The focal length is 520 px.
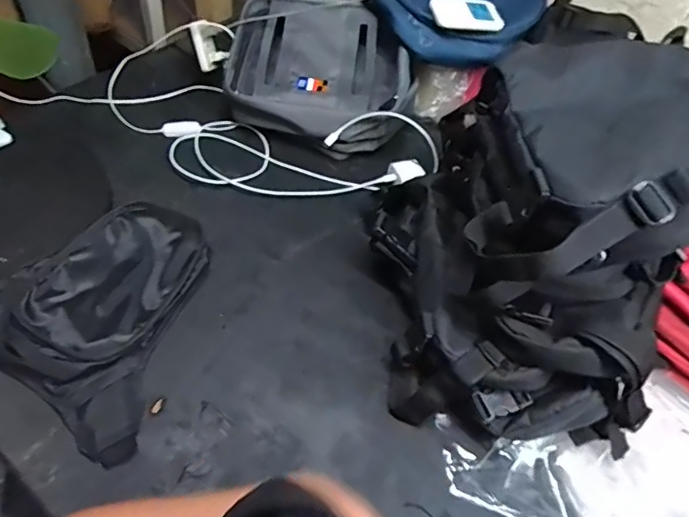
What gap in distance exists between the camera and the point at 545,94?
530 millimetres

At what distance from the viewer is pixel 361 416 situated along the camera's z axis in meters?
0.575

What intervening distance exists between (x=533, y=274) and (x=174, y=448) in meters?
0.384

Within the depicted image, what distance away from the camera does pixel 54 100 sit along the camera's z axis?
2.730ft

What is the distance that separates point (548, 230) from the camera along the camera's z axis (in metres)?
0.480

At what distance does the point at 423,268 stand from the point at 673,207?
268 mm

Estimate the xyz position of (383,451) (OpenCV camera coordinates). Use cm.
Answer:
(4.0, 20.5, 55.2)

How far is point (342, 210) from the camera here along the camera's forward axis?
2.497ft

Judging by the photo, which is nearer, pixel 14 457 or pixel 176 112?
pixel 14 457

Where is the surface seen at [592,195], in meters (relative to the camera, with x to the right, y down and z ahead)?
(0.198, -0.051, 0.433)

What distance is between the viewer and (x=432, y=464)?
0.549 m

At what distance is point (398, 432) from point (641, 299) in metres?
0.275

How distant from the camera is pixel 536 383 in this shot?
54.3cm

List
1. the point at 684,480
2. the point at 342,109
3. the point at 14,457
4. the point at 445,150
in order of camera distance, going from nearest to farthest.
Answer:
1. the point at 14,457
2. the point at 684,480
3. the point at 445,150
4. the point at 342,109

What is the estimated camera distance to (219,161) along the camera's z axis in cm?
80.7

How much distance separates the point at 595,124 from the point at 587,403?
266 mm

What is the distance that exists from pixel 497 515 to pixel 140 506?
345 millimetres

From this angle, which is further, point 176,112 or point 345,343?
point 176,112

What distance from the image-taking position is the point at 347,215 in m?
0.757

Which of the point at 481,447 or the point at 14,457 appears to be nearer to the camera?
the point at 14,457

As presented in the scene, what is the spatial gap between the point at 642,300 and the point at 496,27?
514 millimetres

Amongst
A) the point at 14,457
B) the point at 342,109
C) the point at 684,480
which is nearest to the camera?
the point at 14,457

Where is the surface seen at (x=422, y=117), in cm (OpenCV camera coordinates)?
(13.4, -24.4, 90.8)
